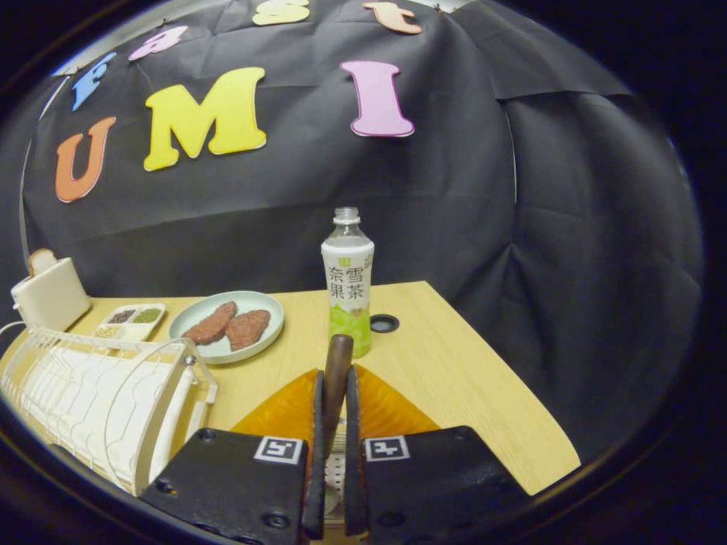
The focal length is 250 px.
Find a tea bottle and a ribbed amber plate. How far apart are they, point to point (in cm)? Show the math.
Tea bottle: at (349, 280), depth ≈ 26.9 cm
Ribbed amber plate: at (385, 409), depth ≈ 9.5 cm
Gap across the image ≈ 6.1 cm
Depth gap = 26.9 − 9.5 = 17.4 cm
Straight-line distance = √(gap across the image² + depth gap²) = √(6.1² + 17.4²) = 18.4 cm
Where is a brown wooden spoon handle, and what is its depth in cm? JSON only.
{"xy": [337, 366], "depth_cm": 13.0}
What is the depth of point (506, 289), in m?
0.69
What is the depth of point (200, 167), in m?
0.50
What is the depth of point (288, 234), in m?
0.59
